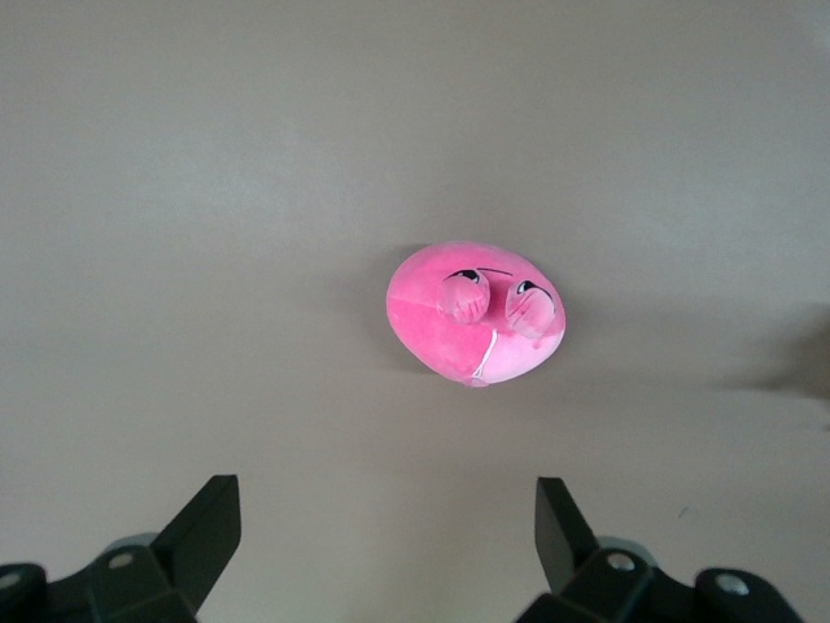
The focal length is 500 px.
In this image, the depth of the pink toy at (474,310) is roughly 43 cm.
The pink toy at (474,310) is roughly 17 cm across.
